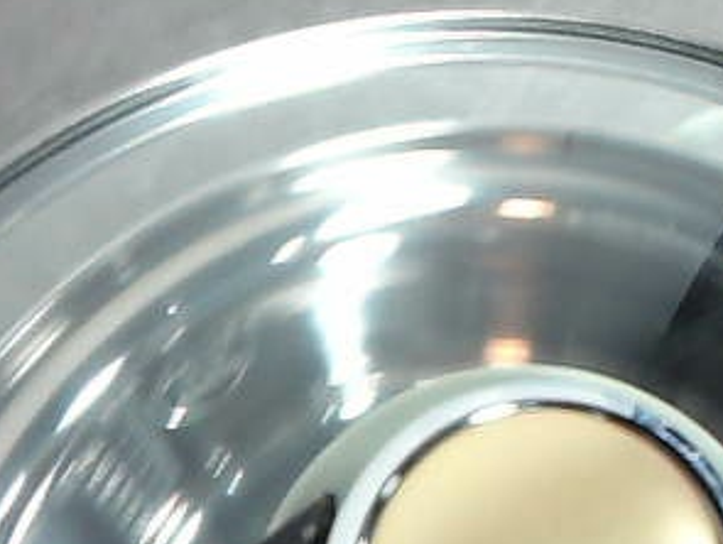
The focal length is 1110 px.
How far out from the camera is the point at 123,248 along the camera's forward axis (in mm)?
218

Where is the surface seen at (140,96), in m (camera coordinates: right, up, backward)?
(-0.040, 0.033, -0.218)

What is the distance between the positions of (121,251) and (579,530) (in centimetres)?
13.1

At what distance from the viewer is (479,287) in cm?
22.5

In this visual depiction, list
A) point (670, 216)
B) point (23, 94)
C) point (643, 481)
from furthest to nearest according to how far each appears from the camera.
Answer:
point (23, 94)
point (670, 216)
point (643, 481)

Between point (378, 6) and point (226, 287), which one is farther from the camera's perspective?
point (378, 6)

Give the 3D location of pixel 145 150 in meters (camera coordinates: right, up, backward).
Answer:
(-0.039, 0.023, -0.218)

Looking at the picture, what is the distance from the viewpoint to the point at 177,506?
227 mm

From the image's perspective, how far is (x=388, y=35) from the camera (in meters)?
0.221

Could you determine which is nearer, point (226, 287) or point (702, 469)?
point (702, 469)

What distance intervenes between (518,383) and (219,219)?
112 mm

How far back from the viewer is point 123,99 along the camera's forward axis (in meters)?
0.218

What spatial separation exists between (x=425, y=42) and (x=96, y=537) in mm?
114

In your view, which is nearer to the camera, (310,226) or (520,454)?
(520,454)

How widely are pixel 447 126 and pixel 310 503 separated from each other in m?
0.109

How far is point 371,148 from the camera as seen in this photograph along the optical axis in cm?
22.2

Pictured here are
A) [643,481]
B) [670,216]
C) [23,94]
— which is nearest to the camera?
[643,481]

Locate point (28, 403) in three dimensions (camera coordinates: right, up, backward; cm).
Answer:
(-5.9, -2.4, -21.4)

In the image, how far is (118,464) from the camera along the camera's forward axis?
0.724 ft

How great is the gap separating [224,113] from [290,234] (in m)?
0.026

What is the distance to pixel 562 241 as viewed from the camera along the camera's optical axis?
0.221 metres

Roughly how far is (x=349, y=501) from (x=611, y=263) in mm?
117

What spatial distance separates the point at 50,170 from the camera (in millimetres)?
215
